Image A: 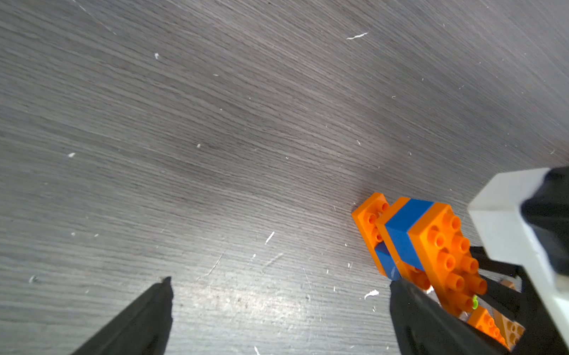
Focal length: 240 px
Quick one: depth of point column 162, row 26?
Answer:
about 14.1 cm
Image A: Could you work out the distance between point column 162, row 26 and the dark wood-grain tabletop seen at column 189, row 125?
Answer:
about 6.0 cm
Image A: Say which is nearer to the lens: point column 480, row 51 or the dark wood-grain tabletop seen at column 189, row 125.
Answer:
the dark wood-grain tabletop seen at column 189, row 125
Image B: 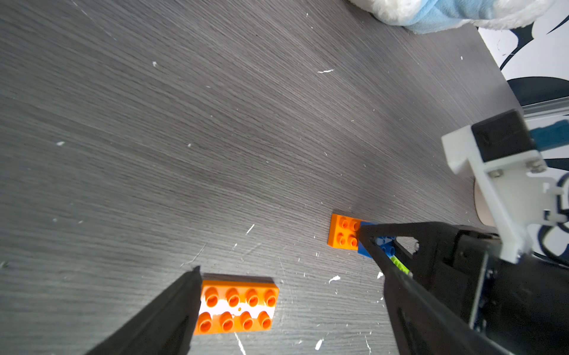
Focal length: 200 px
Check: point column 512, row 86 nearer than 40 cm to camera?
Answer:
nope
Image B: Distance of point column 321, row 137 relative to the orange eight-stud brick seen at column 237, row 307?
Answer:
about 16.5 cm
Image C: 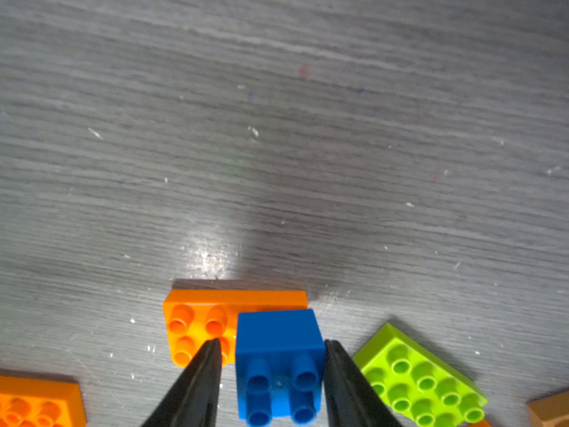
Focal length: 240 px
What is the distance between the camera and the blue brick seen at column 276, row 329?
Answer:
about 9.2 cm
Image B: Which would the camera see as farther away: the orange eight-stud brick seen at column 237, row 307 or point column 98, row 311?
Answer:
the orange eight-stud brick seen at column 237, row 307
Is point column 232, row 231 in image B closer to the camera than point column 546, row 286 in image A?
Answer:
nope
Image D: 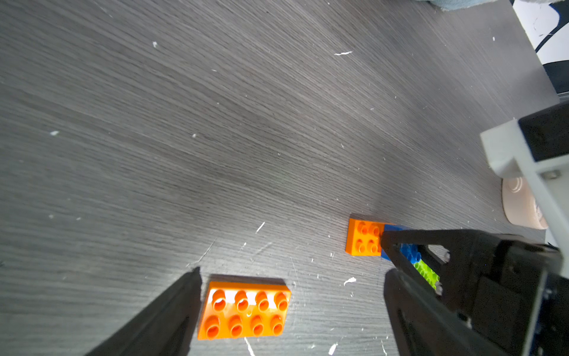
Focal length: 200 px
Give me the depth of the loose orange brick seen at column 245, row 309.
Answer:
about 14.1 cm
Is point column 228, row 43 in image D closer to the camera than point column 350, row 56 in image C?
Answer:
nope
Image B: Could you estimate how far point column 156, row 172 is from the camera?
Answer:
about 13.9 cm
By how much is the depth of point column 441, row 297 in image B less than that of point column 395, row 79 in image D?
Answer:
11.4 cm
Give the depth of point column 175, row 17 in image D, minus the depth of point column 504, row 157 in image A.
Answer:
-16.2 cm
